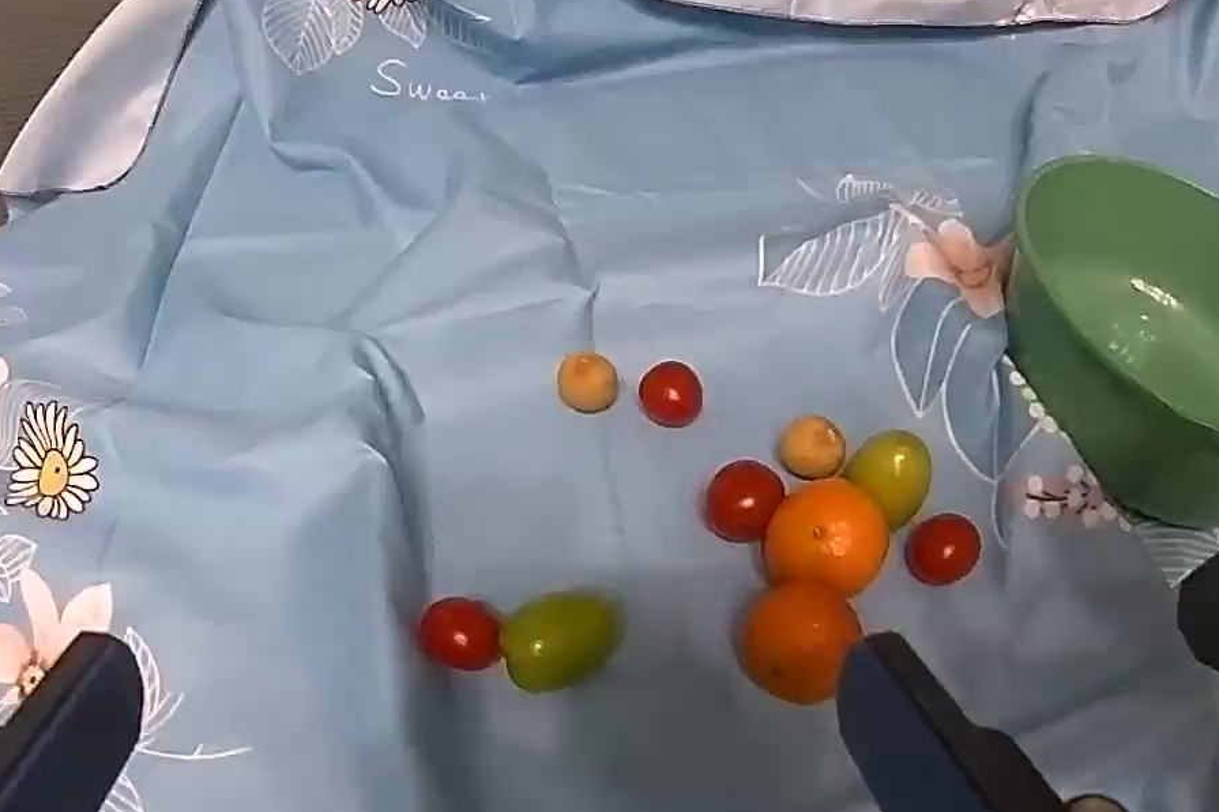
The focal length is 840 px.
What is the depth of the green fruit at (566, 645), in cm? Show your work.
Actual size ≈ 3.2 cm
Edges: (549, 594), (578, 681)
Size in the image = √((578 - 549)² + (681 - 594)²) = 92 px
Distance = focal length · actual size / size in the image = 840 · 3.2 / 92 = 29.2 cm
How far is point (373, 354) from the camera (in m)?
0.370
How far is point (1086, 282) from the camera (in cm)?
37.3
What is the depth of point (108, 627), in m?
0.311
